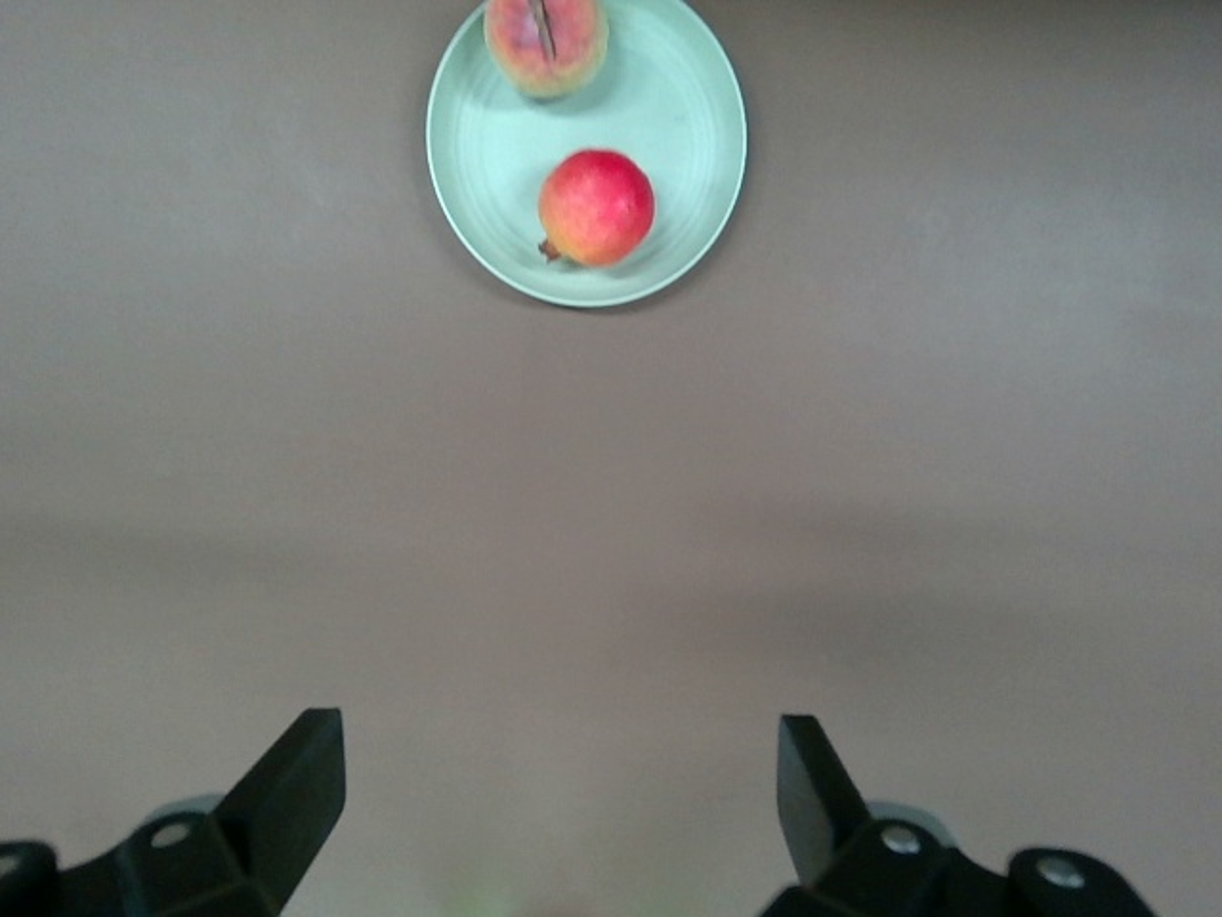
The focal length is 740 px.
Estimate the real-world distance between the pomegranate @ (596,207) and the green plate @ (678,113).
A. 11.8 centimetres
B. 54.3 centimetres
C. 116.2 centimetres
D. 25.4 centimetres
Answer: A.
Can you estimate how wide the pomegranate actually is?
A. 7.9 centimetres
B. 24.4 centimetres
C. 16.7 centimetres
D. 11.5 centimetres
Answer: A.
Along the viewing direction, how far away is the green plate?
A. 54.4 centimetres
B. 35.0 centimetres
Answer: A.
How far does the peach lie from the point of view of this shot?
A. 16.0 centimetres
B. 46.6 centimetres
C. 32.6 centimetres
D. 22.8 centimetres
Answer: B.
